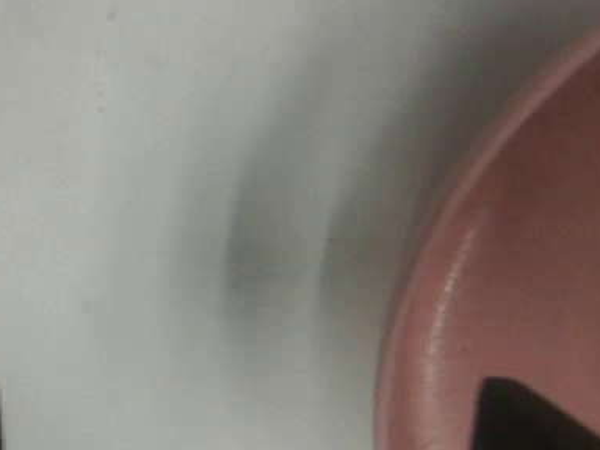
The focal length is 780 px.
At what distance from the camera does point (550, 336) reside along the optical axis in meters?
0.205

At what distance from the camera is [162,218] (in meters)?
0.192

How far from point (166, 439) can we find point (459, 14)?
0.129m

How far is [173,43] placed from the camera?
0.608ft

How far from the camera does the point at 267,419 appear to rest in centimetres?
20.5

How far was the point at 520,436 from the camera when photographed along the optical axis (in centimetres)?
10.9

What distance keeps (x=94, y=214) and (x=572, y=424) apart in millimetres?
123

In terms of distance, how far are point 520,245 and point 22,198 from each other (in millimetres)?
123

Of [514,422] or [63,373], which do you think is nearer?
[514,422]

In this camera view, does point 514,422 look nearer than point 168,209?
Yes

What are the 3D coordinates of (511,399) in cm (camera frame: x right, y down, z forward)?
(3.0, 2.5, 11.5)

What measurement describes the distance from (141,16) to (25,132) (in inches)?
1.55

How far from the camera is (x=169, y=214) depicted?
0.192m

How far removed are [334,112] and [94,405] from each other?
3.80 inches

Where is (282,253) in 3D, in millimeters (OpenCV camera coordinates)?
(-4, 7, 198)

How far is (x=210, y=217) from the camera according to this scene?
0.194 meters

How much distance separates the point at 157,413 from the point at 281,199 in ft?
0.211

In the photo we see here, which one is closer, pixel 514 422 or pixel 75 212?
pixel 514 422

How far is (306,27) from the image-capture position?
7.42 inches

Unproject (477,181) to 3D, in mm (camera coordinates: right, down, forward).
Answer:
(42, -11, 194)

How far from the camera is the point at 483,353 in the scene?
20.3 centimetres
